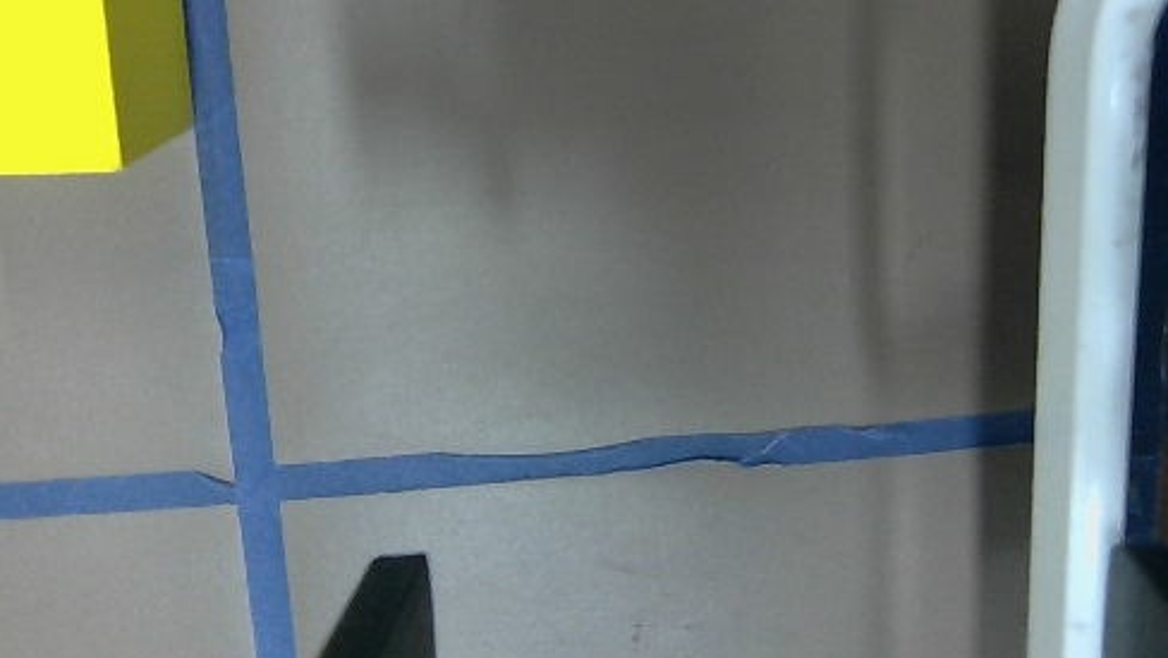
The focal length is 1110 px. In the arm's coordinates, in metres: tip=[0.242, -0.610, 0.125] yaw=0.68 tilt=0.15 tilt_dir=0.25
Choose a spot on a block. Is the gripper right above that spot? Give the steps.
Block: pixel (44, 29)
Going straight down, the gripper lands at: (658, 312)
Error right in the image: about -0.120 m
Error up in the image: about 0.079 m
Image right, in the arm's axes = (cos(yaw), sin(yaw)) = (cos(0.68), sin(0.68)) = (0.778, 0.629)
Image up, in the arm's axes = (-sin(yaw), cos(yaw)) = (-0.629, 0.778)
Move = error right * image right + error up * image up = -0.120 * (0.778, 0.629) + 0.079 * (-0.629, 0.778) = (-0.143, -0.014) m
Target = tip + move = (0.242, -0.610) + (-0.143, -0.014) = (0.099, -0.624) m
Distance to move = sqrt((-0.143)^2 + (-0.014)^2) = 0.144 m
Lined up (within 0.02 m)? 0.144 >= 0.02, so no
